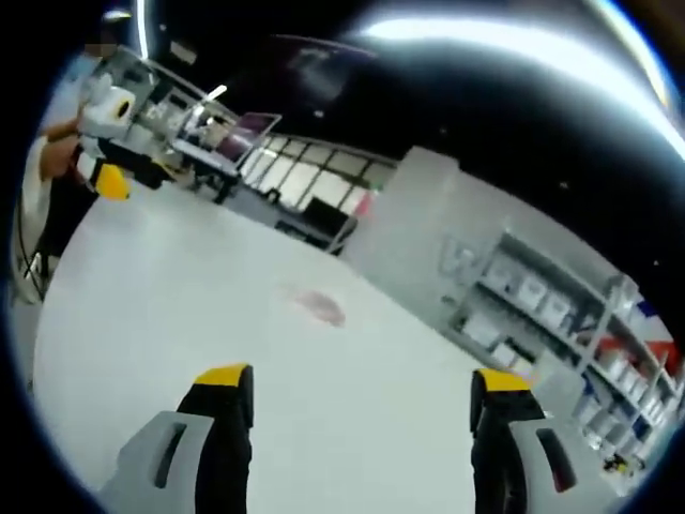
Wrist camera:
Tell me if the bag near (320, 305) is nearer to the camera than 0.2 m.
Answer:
nope
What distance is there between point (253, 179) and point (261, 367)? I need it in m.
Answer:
Approximately 6.18 m.
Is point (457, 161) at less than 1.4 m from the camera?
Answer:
nope
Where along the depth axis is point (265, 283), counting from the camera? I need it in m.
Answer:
Close to 0.39 m.
